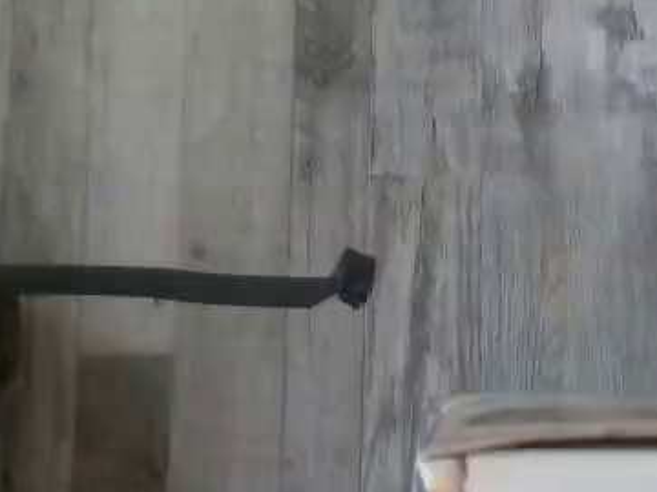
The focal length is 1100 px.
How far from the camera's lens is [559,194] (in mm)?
664

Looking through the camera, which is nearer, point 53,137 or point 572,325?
point 572,325

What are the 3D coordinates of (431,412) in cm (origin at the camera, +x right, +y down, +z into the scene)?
(6.1, 9.9, 64.8)

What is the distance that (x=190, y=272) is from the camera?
0.673 m

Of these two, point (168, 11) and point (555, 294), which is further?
point (168, 11)

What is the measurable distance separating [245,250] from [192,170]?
0.059 meters

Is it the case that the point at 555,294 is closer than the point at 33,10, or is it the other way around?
the point at 555,294

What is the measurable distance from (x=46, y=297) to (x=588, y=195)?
0.332 m

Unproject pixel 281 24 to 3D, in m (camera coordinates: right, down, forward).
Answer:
(-0.028, -0.137, 0.693)

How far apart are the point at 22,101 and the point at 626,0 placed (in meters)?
0.376

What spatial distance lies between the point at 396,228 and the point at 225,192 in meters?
0.106

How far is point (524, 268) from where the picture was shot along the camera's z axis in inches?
25.90

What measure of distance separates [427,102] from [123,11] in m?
0.195

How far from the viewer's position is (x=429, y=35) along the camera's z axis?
68.6 cm

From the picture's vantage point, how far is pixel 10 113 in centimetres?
69.6

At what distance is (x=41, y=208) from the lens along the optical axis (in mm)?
686

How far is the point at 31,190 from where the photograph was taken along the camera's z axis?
68.8cm

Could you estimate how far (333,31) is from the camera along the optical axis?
2.265ft

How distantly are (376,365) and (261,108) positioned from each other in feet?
0.568

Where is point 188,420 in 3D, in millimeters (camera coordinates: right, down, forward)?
(-82, 103, 658)

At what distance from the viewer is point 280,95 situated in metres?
0.686
